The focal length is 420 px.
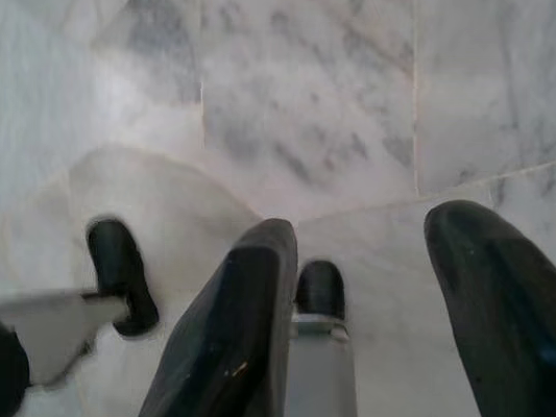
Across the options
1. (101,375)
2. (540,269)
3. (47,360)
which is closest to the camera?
(540,269)

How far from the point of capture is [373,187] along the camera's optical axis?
61.8 centimetres

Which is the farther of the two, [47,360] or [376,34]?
[376,34]

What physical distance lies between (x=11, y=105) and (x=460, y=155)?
68.7cm

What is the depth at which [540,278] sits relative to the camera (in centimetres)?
6.4

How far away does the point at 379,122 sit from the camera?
0.607 m

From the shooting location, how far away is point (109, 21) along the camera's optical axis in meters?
0.631

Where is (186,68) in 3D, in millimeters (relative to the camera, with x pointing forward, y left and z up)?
(627, 137, 209)

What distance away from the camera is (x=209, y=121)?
63.2 centimetres

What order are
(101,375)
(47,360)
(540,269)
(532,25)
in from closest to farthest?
(540,269)
(47,360)
(532,25)
(101,375)

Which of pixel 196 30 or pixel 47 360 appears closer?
pixel 47 360

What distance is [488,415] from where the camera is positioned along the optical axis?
7.5 centimetres

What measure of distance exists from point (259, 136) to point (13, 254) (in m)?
0.438

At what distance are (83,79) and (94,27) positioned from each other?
0.079 metres

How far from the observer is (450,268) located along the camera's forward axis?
8.4 centimetres

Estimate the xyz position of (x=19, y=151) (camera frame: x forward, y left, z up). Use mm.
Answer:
(667, 403, 89)

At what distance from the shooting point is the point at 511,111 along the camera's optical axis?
1.934 feet

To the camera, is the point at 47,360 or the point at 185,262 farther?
the point at 185,262

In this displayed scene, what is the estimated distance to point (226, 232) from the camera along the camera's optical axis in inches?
25.51

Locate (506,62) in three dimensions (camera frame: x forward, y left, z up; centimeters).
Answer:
(58.3, -33.0, 21.2)

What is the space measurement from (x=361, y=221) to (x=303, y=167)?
0.120 meters

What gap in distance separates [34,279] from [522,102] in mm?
797

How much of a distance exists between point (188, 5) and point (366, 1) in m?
0.261
